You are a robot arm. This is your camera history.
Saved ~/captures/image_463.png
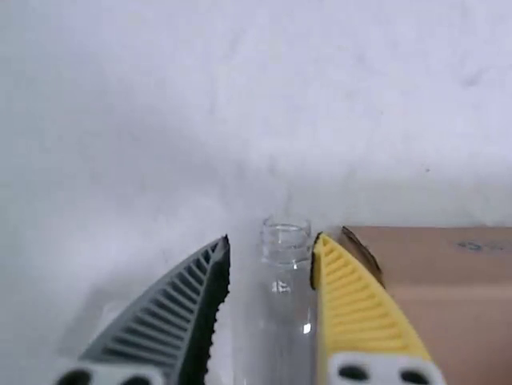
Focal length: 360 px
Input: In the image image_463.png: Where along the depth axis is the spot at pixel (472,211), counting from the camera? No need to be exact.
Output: 6 in
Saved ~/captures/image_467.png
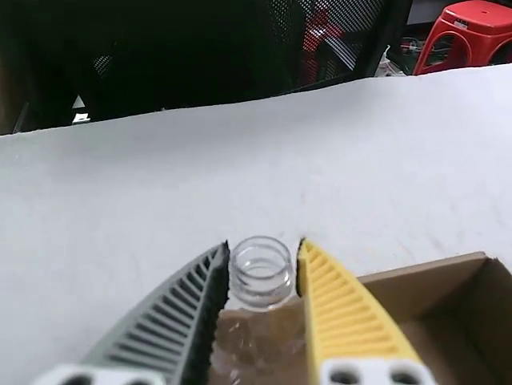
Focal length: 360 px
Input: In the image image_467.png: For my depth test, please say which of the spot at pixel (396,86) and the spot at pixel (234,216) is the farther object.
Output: the spot at pixel (396,86)
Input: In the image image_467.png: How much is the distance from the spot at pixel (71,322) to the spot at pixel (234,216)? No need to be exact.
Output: 5 in
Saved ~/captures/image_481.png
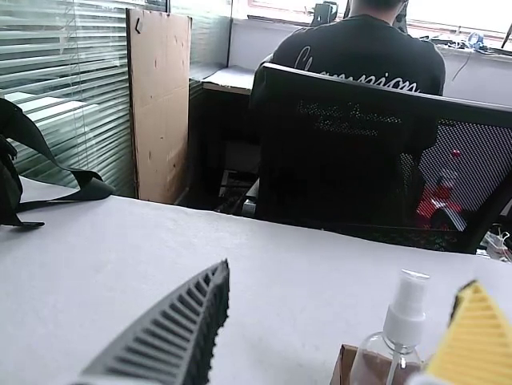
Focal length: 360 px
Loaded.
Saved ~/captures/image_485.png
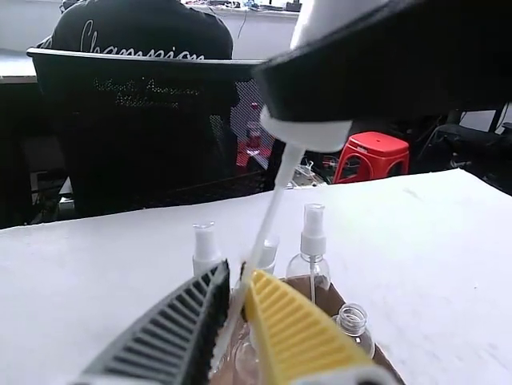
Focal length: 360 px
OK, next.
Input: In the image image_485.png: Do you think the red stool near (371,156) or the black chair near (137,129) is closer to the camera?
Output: the black chair
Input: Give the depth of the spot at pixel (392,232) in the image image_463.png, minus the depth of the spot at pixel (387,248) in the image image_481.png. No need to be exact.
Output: -14 in
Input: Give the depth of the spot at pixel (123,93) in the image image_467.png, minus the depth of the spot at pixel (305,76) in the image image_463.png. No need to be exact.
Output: 13 in
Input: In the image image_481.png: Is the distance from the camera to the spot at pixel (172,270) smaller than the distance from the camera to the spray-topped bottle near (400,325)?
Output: no
